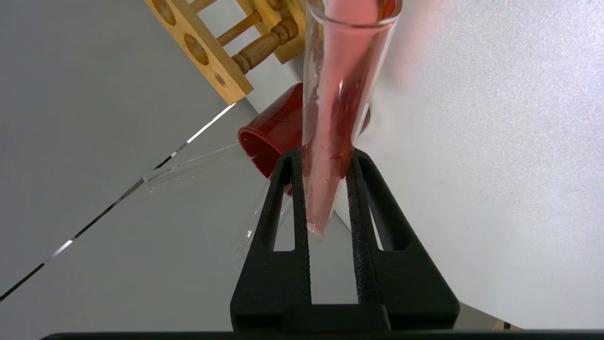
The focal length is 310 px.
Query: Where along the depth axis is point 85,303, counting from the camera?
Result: 354 millimeters
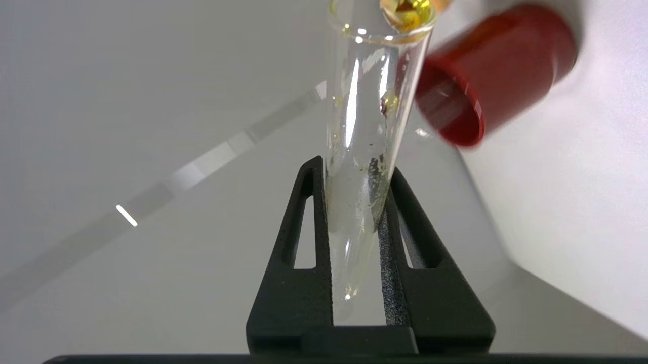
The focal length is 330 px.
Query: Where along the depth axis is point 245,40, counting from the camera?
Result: 385 millimeters
